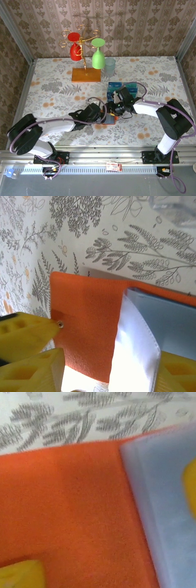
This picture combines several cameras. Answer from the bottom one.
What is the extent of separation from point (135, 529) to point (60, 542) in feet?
0.114

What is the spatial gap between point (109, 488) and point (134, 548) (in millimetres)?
30

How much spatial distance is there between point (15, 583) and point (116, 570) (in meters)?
0.059

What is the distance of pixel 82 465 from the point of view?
0.435ft

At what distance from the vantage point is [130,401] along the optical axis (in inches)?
5.68

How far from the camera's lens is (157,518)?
0.130 meters

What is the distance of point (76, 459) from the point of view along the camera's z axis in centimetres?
13.3

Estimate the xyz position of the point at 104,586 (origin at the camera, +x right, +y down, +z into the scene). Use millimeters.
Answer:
(3, 42, 126)

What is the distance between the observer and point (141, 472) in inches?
5.20

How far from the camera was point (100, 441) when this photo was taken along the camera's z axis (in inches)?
5.45

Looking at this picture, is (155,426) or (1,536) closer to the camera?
(1,536)

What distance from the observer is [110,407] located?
0.465 feet

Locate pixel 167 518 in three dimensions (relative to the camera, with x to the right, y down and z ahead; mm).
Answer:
(33, 13, 130)

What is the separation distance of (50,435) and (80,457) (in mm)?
19

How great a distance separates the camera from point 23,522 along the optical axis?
125 millimetres

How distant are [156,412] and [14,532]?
9.3 cm

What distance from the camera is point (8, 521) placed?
0.410 feet

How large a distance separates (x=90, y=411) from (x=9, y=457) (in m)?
0.045

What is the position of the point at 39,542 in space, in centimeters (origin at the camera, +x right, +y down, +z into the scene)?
(-2.5, 2.3, 12.5)
